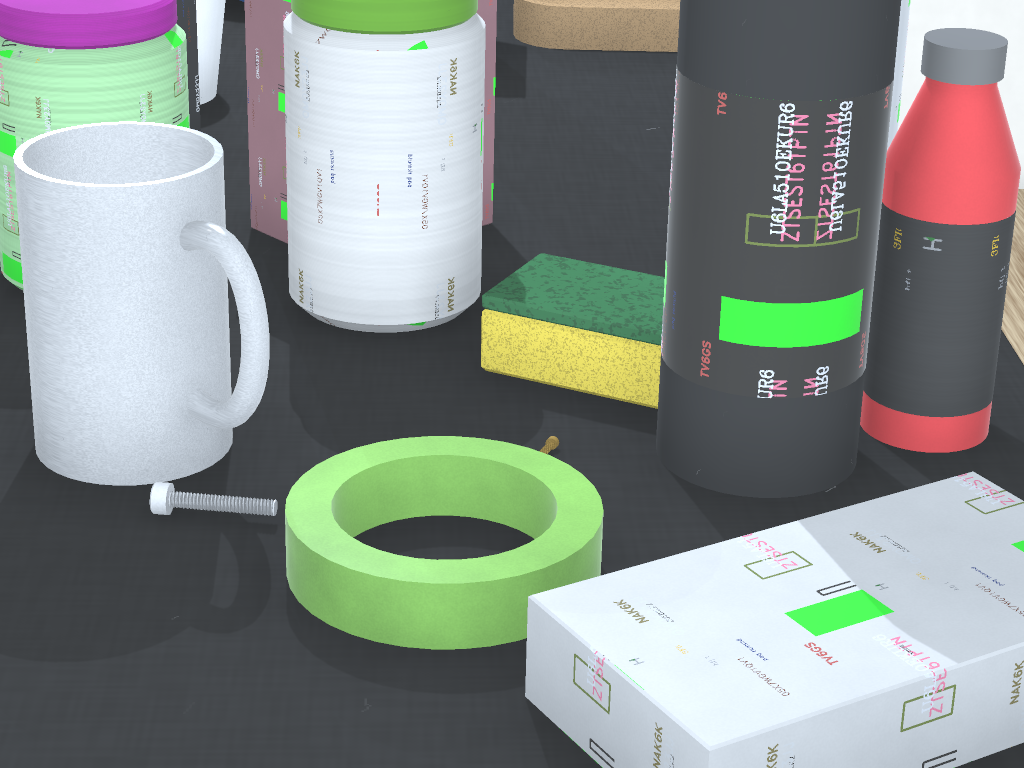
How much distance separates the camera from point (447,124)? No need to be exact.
about 89cm
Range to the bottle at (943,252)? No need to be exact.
about 80cm
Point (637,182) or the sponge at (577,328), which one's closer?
the sponge at (577,328)
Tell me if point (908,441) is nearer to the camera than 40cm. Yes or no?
no
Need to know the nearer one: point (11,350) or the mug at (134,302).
the mug at (134,302)
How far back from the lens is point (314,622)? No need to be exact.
about 71cm
